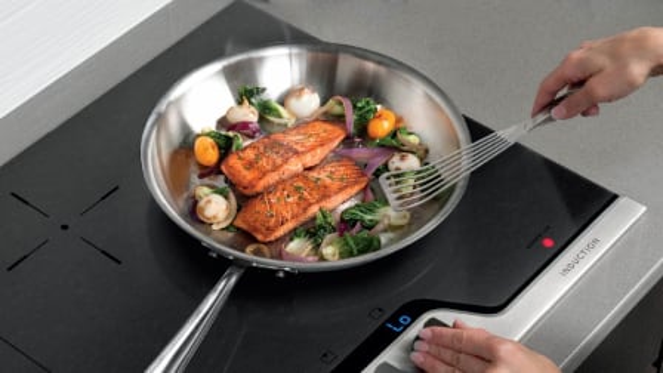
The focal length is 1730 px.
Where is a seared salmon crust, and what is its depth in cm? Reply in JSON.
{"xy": [301, 199], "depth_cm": 155.9}
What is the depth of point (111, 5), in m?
1.757
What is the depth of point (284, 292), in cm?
151.5
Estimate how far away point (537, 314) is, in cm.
150.0
